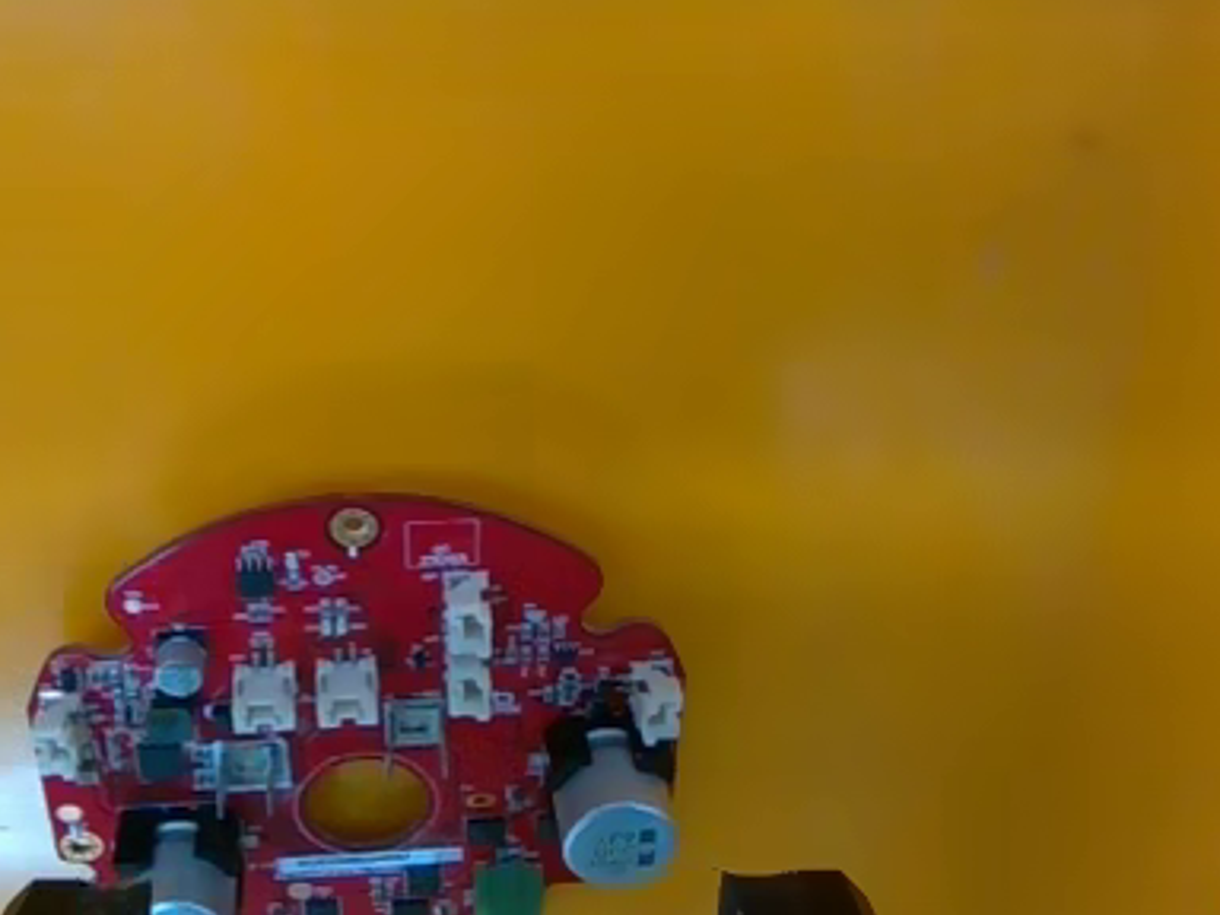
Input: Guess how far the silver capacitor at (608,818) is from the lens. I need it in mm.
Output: 167 millimetres
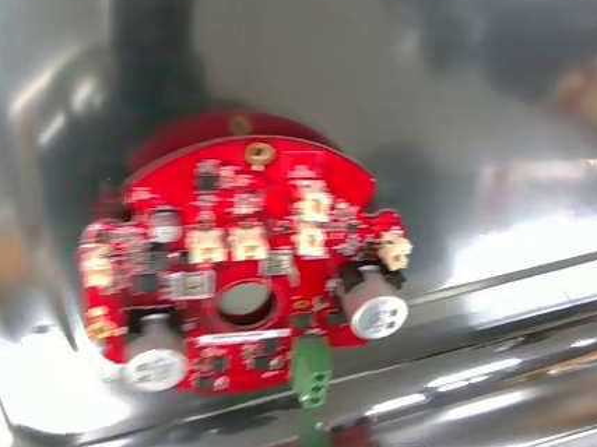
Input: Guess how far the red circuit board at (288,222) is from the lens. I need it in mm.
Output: 147 millimetres
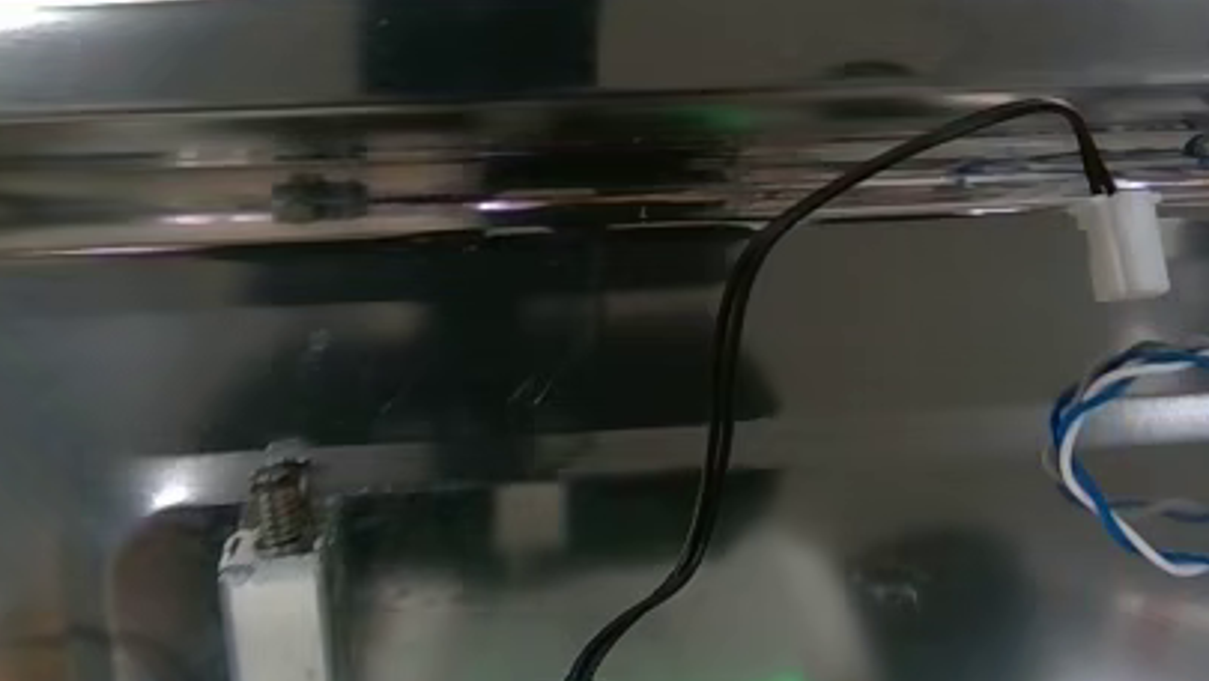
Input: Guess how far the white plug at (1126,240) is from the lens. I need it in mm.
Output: 140 millimetres
